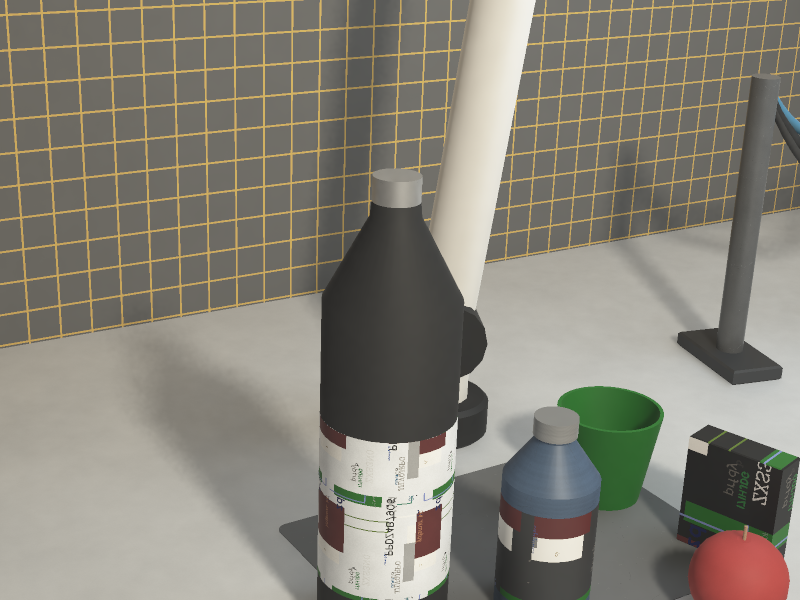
nearer to lens (the box @ 736,488 / the bottle @ 388,406)	The bottle.
the cup @ 616,448 z-depth	102.1 cm.
estimated depth of the point at 449,191	107.8 cm.
